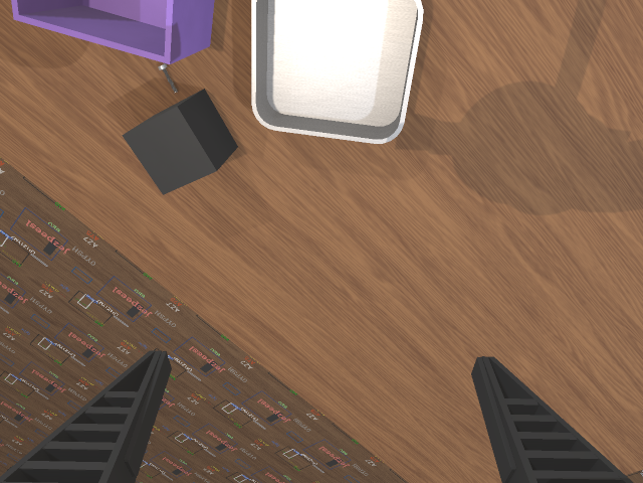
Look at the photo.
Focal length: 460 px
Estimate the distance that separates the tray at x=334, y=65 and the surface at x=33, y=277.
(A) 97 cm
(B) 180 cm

(B)

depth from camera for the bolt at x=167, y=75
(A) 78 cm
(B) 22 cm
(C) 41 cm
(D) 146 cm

(C)

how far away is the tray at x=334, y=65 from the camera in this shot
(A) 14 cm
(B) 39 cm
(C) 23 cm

(B)

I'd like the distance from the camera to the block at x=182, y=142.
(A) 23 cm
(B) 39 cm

(B)

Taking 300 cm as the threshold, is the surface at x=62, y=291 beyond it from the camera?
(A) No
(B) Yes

(A)

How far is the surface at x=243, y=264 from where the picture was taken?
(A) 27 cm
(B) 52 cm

(B)

